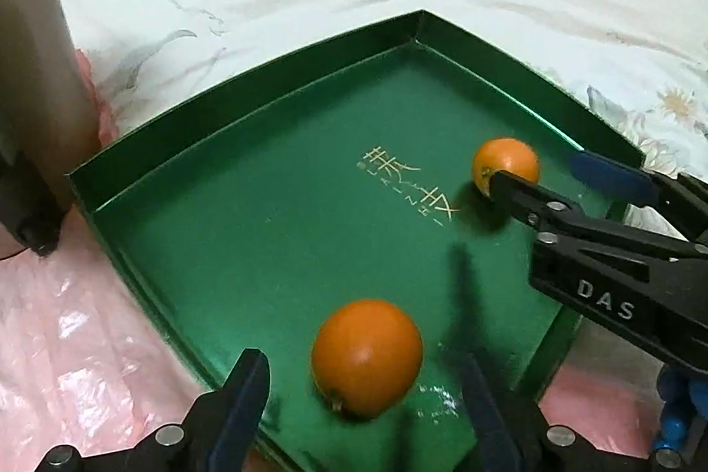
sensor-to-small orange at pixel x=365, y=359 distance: 5 inches.
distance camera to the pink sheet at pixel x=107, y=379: 5 inches.
